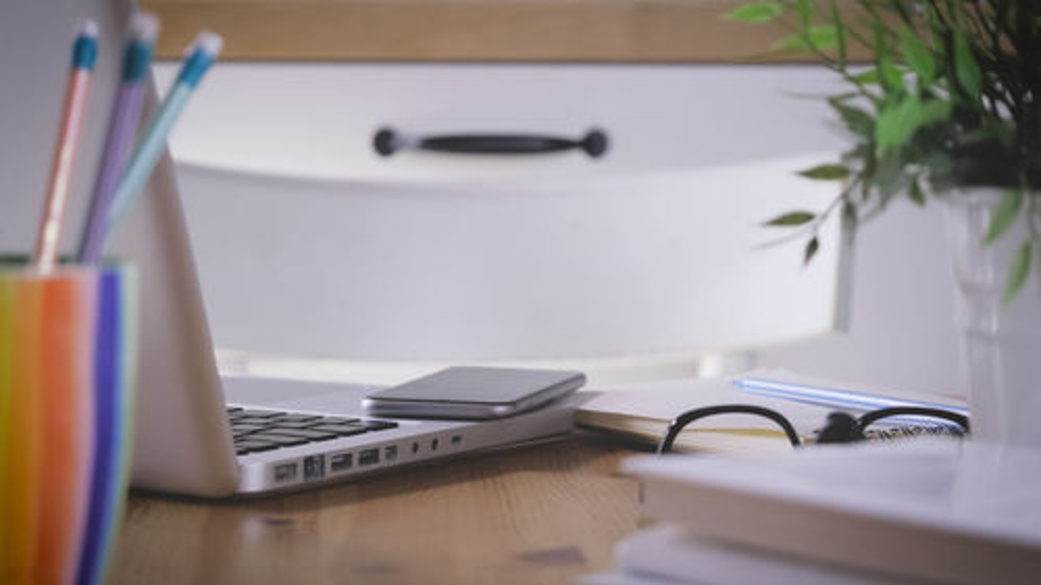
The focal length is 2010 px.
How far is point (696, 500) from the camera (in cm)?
70.5
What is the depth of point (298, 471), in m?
0.964
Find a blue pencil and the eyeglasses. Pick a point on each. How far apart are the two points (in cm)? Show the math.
Blue pencil: at (119, 132), depth ≈ 69.3 cm
Eyeglasses: at (825, 434), depth ≈ 94.8 cm
Difference in the image plane ≈ 30.7 cm
Depth difference = 94.8 - 69.3 = 25.5 cm
Distance = √(difference in the image plane² + depth difference²) = √(30.7² + 25.5²) = 39.9 cm
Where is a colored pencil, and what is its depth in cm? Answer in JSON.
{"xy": [67, 146], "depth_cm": 68.4}
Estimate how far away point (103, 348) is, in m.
0.685
